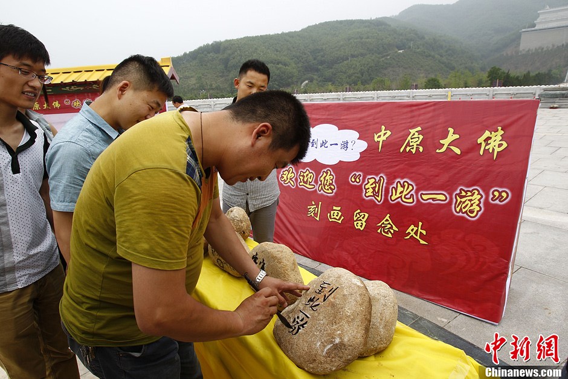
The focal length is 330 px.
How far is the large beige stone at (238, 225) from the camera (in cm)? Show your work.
Edge pixels: (231, 207), (249, 236)
Real size ~ 23.7 cm
Apparent size = sqrt((249 - 231)**2 + (236 - 207)**2) = 34 px
Distance = focal length * real size / apparent size = 330 * 23.7 / 34 = 230.0 cm
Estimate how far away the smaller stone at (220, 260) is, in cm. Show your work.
Edge pixels: (236, 231), (238, 277)
Real size ~ 28.9 cm
Apparent size = sqrt((238 - 236)**2 + (277 - 231)**2) = 46 px
Distance = focal length * real size / apparent size = 330 * 28.9 / 46 = 207.3 cm
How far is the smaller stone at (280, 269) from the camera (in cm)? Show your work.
Edge pixels: (253, 247), (296, 299)
Real size ~ 36.1 cm
Apparent size = sqrt((296 - 253)**2 + (299 - 247)**2) = 67 px
Distance = focal length * real size / apparent size = 330 * 36.1 / 67 = 177.8 cm
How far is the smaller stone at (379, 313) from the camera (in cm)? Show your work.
Edge pixels: (380, 280), (377, 353)
Real size ~ 31.3 cm
Apparent size = sqrt((380 - 377)**2 + (353 - 280)**2) = 73 px
Distance = focal length * real size / apparent size = 330 * 31.3 / 73 = 141.5 cm
